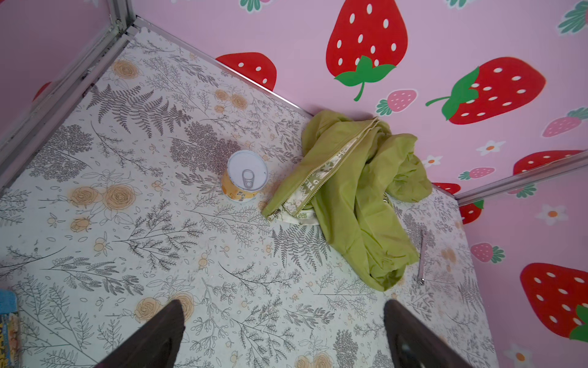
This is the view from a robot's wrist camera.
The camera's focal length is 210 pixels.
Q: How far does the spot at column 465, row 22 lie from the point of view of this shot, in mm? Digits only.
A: 396
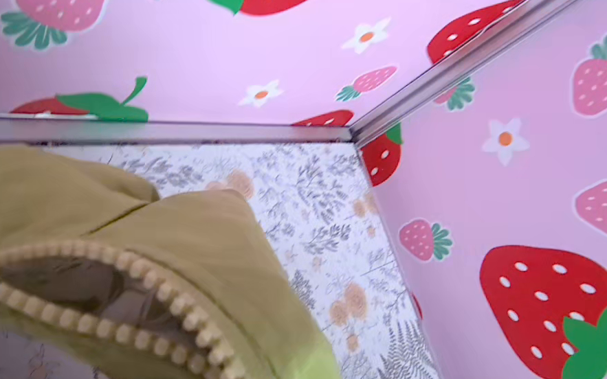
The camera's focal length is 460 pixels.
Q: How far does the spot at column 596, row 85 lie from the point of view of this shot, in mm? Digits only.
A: 595
